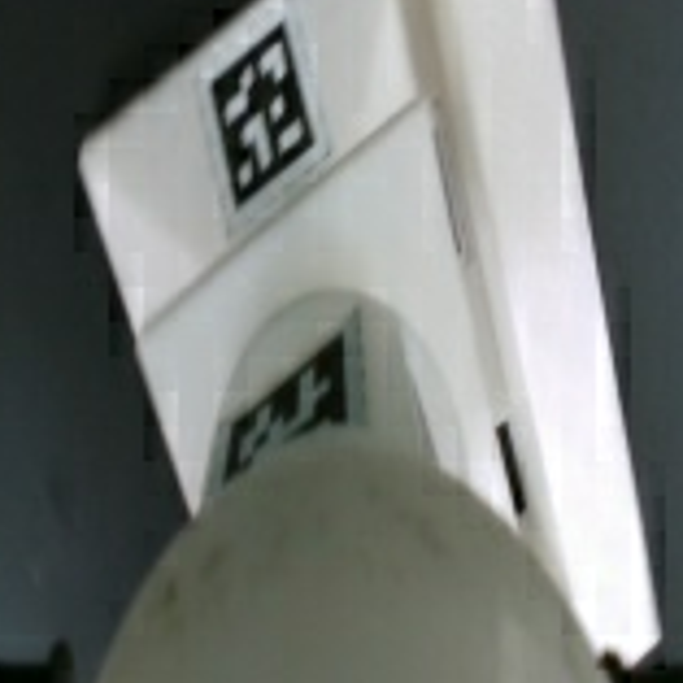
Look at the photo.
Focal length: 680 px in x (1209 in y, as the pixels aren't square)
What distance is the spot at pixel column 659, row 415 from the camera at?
approximately 0.212 m
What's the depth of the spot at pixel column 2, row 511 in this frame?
approximately 0.186 m
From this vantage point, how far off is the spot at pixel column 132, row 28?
approximately 0.168 m
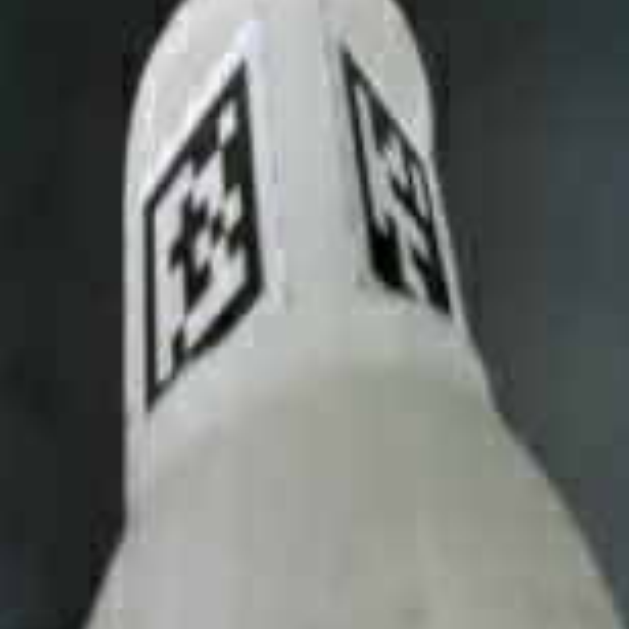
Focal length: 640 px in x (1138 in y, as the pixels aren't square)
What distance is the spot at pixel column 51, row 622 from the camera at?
approximately 0.208 m
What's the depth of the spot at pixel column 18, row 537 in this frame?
approximately 0.208 m
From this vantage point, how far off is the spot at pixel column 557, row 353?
approximately 0.236 m
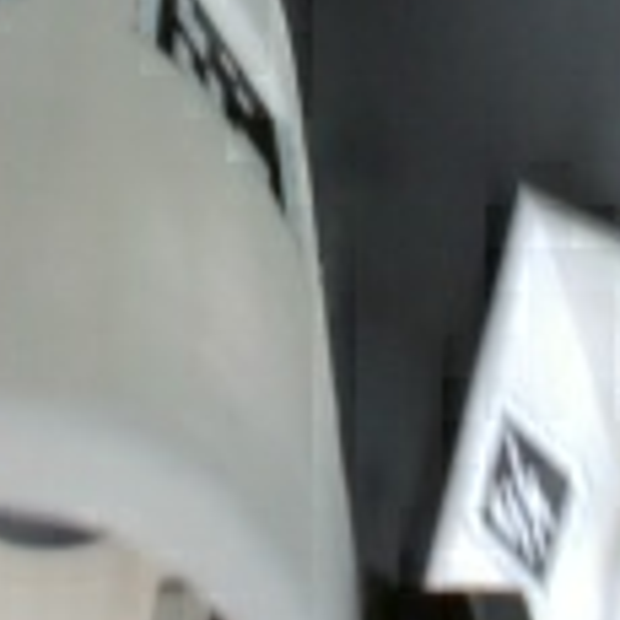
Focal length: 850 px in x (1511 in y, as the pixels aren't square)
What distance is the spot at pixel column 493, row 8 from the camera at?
approximately 0.220 m
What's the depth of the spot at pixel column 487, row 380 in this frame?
approximately 0.237 m
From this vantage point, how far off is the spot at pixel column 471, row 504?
approximately 0.244 m
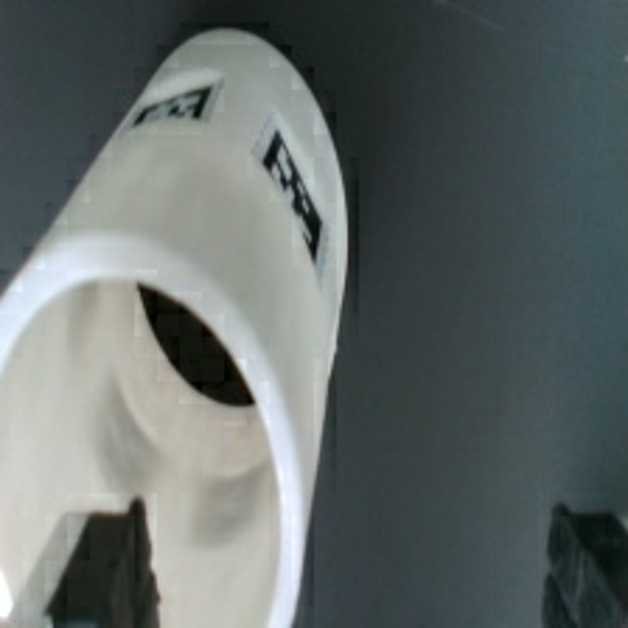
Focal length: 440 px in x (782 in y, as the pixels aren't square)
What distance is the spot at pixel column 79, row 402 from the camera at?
approximately 0.123 m
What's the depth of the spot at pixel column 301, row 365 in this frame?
approximately 0.090 m
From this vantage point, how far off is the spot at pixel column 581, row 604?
approximately 0.076 m
